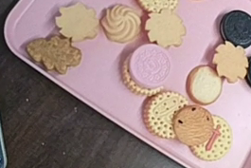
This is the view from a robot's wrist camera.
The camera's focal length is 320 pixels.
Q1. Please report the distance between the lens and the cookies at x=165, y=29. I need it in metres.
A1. It's roughly 0.329 metres from the lens.

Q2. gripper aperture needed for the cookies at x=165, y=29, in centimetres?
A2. Best guess: 4.5 centimetres.

